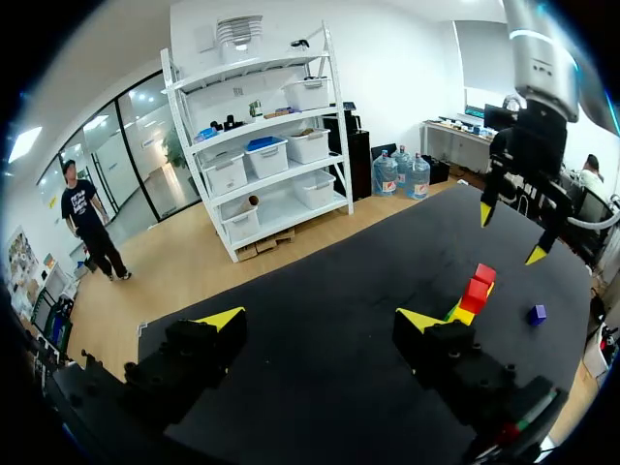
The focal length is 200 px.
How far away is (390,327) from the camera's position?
0.30 m

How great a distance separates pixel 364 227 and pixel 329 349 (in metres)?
1.51

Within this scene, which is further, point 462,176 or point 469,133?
point 462,176

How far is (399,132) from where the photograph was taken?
2103 mm

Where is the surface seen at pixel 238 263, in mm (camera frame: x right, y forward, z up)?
(-670, 1602, -219)

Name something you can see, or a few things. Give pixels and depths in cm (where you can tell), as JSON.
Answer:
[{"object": "red cubes", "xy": [480, 284], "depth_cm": 19.7}, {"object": "lone purple cube", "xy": [535, 315]}]

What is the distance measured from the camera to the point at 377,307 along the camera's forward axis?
33.5cm

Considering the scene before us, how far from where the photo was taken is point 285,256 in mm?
1593

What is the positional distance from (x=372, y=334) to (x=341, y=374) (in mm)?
83

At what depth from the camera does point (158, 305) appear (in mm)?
1298

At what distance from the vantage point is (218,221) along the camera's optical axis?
1.38 meters

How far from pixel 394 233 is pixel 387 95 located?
2.12m

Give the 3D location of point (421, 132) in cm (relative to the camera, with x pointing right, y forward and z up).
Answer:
(136.1, 219.8, 138.6)

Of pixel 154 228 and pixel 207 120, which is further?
pixel 154 228

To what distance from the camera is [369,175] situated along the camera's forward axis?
77.31 inches

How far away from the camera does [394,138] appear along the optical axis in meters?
2.13

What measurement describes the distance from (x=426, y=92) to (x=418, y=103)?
242 mm

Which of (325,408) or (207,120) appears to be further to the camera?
(207,120)
